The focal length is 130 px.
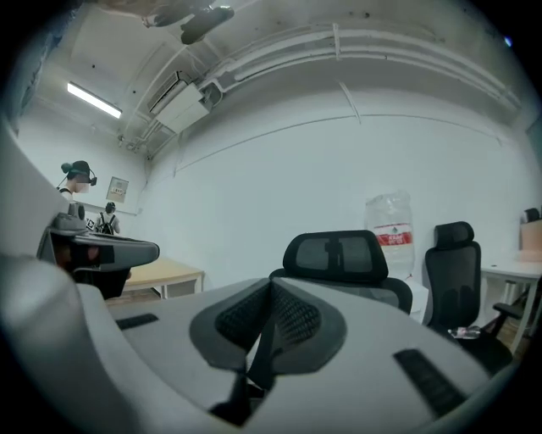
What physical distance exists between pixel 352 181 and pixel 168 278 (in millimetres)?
1422

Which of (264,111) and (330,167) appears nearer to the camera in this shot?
(330,167)

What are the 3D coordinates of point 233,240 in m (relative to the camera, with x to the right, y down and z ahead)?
(-0.309, 0.192, 0.996)

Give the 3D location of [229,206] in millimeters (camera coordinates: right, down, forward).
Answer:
(-369, -87, 1073)

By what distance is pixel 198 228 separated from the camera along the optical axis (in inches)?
46.95

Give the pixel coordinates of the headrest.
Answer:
[339,254]

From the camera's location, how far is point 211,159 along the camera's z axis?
1.315m

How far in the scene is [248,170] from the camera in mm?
1061

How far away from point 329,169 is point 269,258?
729 mm

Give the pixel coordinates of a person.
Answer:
(78,183)

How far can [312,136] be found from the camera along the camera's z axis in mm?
885

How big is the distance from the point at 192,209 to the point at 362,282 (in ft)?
5.000

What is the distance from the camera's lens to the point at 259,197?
968 mm

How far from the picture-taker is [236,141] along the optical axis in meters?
1.207

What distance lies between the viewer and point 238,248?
96.6cm

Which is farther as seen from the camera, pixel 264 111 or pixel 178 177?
pixel 178 177

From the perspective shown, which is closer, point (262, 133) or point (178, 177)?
point (262, 133)

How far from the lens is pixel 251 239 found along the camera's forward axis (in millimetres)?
935

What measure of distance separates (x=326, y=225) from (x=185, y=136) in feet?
8.722
